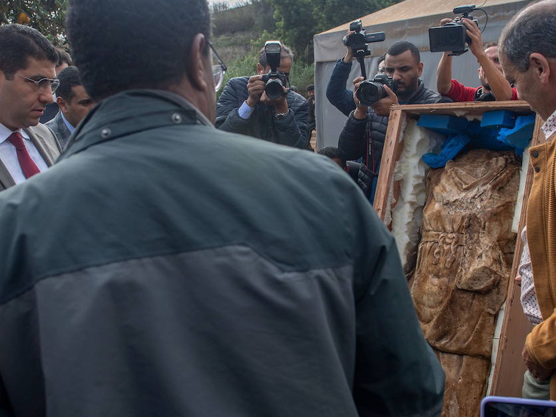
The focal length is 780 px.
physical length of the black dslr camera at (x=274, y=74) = 0.2 m
